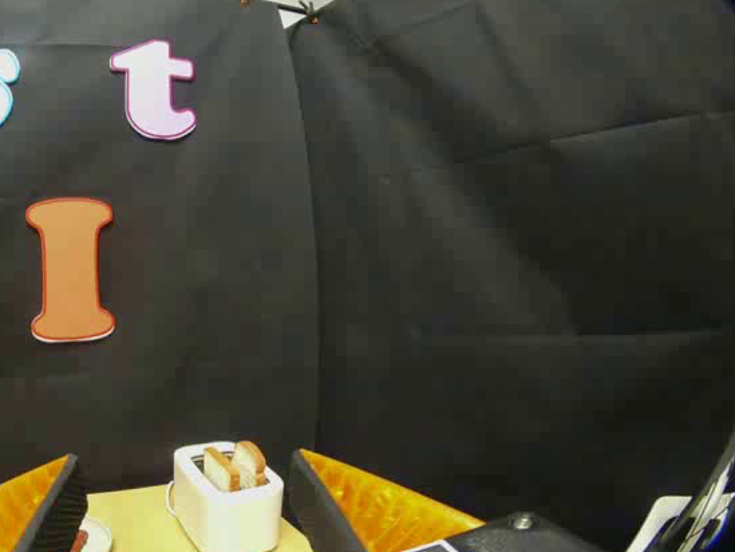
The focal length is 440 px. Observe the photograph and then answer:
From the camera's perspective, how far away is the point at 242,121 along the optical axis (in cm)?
87.3

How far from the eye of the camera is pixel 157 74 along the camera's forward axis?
2.426ft

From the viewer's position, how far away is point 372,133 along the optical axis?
88.7cm

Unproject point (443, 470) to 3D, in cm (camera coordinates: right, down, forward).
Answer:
(18.2, 40.3, 74.7)

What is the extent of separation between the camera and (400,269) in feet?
2.791

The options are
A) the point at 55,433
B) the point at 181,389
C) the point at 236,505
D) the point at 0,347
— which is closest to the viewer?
the point at 236,505

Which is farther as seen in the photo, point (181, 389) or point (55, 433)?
point (181, 389)

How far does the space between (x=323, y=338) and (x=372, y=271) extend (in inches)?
8.38

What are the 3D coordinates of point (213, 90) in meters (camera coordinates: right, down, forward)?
(-0.306, -0.471, 0.832)

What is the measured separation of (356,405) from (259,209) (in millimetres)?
518

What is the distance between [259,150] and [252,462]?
71.6 cm

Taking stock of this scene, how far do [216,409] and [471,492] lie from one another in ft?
1.849

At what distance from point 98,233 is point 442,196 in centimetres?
64.7

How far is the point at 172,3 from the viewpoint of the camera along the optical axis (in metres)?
0.768

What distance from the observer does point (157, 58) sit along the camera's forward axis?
738mm

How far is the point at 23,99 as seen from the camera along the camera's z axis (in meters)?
0.552

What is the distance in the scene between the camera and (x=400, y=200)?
0.852 meters

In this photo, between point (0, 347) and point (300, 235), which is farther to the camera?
point (300, 235)

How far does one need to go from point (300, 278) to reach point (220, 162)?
0.335 m

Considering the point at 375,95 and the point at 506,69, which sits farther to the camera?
the point at 375,95

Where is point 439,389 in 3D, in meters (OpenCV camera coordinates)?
(0.148, 0.230, 0.780)

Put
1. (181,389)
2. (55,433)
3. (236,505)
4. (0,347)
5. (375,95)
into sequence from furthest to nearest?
1. (375,95)
2. (181,389)
3. (55,433)
4. (0,347)
5. (236,505)

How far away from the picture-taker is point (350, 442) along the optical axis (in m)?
0.891
